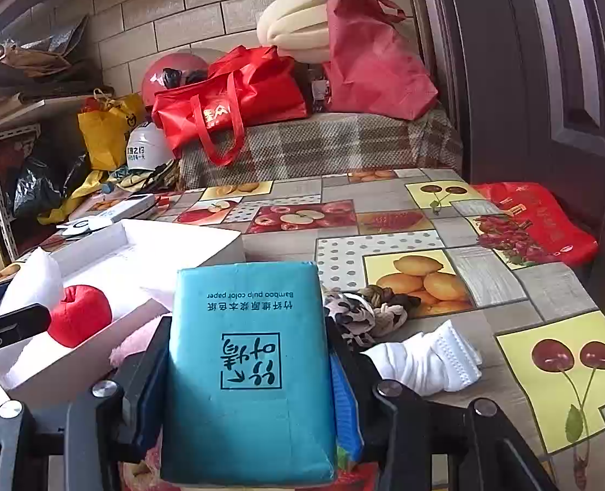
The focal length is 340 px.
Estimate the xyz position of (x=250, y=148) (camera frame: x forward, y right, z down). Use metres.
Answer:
(0.836, -0.130, -0.250)

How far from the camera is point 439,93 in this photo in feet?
2.717

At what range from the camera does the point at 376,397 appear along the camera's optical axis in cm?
7.9

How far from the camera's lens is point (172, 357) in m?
0.091

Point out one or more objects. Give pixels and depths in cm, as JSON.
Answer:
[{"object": "white mask", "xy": [431, 359], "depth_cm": 19.4}, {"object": "box", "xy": [197, 245], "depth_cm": 42.1}, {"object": "fruit-pattern tablecloth", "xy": [524, 283], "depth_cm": 28.5}, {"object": "red soft apple", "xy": [80, 314], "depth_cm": 24.5}, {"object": "teal tissue pack", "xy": [248, 375], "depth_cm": 9.0}]

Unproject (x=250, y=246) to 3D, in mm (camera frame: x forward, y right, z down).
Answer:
(451, -69, 2)

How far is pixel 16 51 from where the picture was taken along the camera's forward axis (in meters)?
0.635

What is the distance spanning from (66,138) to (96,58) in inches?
14.70

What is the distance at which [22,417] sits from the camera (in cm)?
5.2

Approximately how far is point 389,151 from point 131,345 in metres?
0.708

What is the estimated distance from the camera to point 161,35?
1.008 m

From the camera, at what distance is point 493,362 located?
0.214 metres

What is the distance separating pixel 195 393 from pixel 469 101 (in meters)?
0.852

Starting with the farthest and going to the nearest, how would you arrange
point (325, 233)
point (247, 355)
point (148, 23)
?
point (148, 23), point (325, 233), point (247, 355)

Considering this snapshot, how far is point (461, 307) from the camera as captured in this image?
0.924ft

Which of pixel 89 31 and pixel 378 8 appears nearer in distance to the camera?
pixel 378 8

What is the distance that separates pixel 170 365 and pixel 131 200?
64.5 cm

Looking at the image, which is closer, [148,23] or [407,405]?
[407,405]
